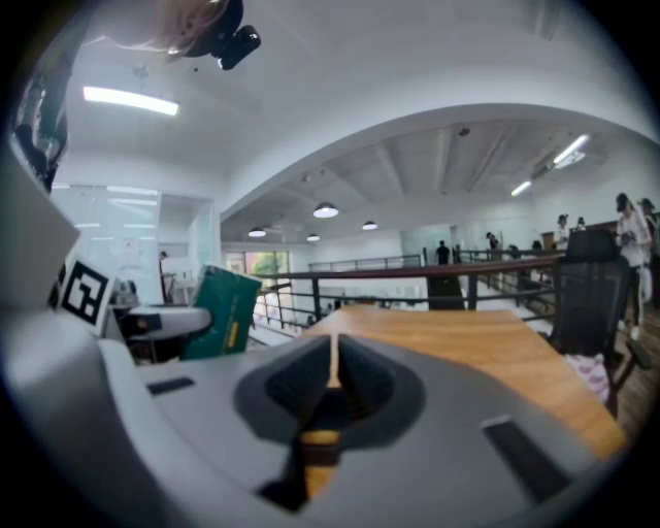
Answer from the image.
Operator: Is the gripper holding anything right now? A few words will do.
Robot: No, nothing is held
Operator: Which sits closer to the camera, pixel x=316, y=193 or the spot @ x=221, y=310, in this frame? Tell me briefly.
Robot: Closer: the spot @ x=221, y=310
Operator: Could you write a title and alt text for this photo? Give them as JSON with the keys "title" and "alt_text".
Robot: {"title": "Gripper View of a Bright Workspace", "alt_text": "Fisheye view past a grey and black gripper toward a wooden tabletop, a green box-like object, a dark railing and a black office chair, with people standing in a white room with ceiling lights."}
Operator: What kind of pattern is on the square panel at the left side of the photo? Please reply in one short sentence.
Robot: It has a blocky black-and-white pattern, like a printed fiducial code.
